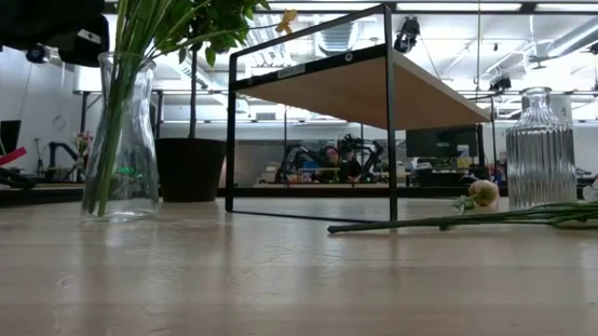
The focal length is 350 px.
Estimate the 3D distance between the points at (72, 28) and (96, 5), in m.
0.038
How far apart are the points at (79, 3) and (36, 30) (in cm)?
4.7
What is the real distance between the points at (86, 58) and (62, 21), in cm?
8.4
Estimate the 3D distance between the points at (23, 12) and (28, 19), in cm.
1.5
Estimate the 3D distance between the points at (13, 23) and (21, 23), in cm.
0.6
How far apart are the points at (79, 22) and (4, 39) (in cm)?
7.3
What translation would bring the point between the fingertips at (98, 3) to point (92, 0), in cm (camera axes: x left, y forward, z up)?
0.3, -0.4, 0.1
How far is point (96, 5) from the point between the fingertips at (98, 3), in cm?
0.5
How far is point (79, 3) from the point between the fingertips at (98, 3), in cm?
1.5
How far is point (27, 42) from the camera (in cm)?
35.0
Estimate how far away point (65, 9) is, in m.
0.314
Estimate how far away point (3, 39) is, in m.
0.328
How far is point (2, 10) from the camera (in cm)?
29.9
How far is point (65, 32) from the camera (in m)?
0.335
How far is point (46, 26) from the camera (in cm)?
31.8
